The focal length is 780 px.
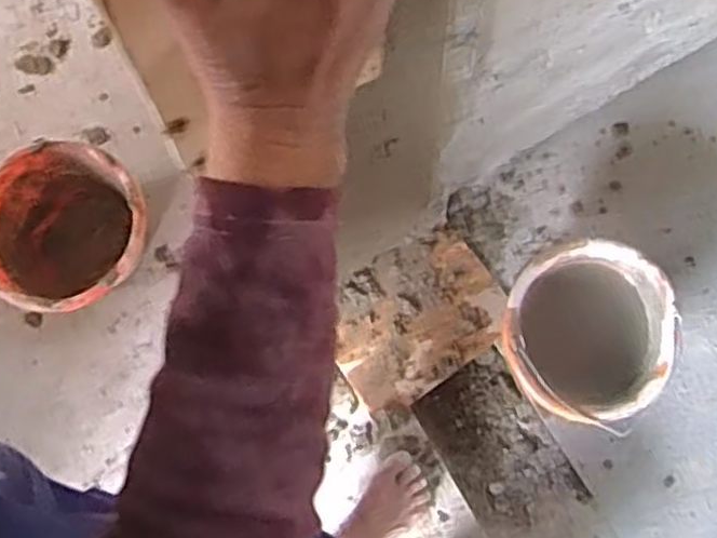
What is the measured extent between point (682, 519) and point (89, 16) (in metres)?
1.27

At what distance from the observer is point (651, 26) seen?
948 millimetres

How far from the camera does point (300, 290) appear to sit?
31.4cm

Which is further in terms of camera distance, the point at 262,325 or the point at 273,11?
the point at 262,325

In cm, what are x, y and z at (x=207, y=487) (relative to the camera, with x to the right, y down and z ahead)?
(-5.9, 8.6, 31.4)

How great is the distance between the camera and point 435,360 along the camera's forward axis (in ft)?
4.00

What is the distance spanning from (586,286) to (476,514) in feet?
1.26

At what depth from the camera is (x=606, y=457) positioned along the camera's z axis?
1186mm

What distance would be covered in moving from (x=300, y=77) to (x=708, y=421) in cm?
109.2

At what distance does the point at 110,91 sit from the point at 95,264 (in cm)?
30.7

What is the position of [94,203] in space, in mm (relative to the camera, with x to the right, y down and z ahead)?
(-422, -106, 1277)

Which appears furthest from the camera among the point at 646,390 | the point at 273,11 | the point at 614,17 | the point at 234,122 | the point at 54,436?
the point at 54,436

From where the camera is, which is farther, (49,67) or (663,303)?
(49,67)

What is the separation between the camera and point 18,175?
3.861 feet

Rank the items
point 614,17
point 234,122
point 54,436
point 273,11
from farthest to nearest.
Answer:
point 54,436
point 614,17
point 234,122
point 273,11

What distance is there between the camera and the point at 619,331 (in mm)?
1075

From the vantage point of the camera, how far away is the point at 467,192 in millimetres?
1278

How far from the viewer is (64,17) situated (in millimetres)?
1363

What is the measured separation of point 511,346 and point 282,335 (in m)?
0.80

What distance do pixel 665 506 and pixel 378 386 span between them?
472 mm

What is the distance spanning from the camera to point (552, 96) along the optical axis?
3.330ft

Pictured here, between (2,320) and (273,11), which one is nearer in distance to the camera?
(273,11)

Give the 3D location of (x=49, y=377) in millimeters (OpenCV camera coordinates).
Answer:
(-485, 170, 1266)
